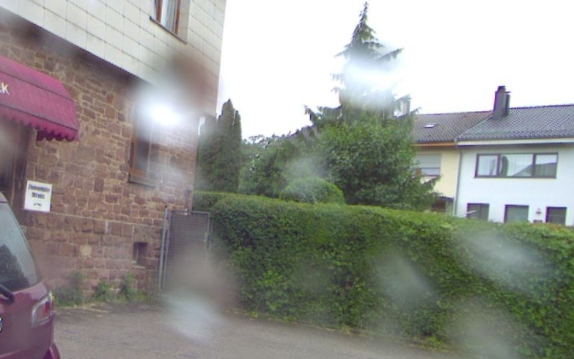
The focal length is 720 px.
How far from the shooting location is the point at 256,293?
42.9ft

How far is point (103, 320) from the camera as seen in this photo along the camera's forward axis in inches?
385

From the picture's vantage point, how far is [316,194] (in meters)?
16.9

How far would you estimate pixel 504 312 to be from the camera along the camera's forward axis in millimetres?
12069

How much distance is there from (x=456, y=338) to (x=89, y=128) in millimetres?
6690

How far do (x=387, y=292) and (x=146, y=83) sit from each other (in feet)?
17.7

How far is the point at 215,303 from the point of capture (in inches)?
524

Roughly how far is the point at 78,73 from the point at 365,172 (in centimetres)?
983

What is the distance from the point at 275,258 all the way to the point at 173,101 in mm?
3710

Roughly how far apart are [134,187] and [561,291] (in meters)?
7.04

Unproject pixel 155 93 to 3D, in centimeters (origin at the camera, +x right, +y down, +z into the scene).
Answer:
(-249, -157, 1364)

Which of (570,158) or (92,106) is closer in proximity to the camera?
(92,106)

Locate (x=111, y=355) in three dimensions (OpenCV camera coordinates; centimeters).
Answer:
(-177, 172, 710)

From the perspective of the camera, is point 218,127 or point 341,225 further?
point 218,127

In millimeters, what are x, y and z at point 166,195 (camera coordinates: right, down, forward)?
(-2394, 296, 14352)

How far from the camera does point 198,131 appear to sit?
1563 cm

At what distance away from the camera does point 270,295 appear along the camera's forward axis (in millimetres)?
13012

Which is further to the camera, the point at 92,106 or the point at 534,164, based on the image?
the point at 534,164

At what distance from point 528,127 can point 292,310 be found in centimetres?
3349

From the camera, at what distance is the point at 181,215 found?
547 inches

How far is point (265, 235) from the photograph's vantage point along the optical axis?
1320cm

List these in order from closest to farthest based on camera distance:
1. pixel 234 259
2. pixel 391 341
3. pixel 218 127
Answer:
pixel 391 341, pixel 234 259, pixel 218 127

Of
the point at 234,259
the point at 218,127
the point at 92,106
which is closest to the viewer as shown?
the point at 92,106
